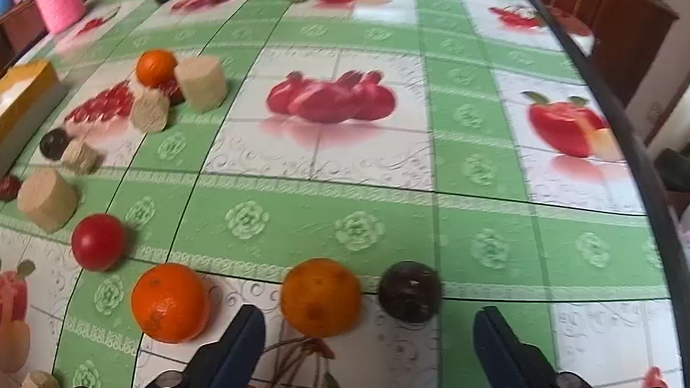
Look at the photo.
<question>Were the wrist camera rolled upside down about its lens axis, would the dark round fruit at (411, 286) show up to the left or right of the orange at (171, 306)?</question>
<answer>left</answer>
<question>Printed on a clear overhead transparency and flipped over, which side of the dark round fruit at (411, 286) would the orange at (171, 306) show up on, right or left?</question>
<answer>right</answer>
